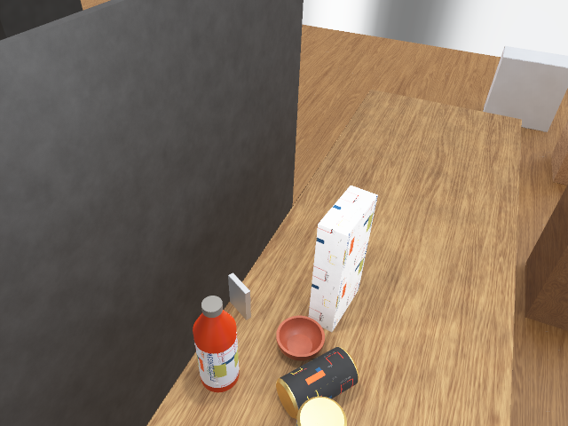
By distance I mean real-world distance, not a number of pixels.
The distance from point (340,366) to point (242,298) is 9 inches.
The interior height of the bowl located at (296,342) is 1 inch.
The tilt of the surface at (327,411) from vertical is 90 deg.
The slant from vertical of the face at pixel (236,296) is 0 deg.
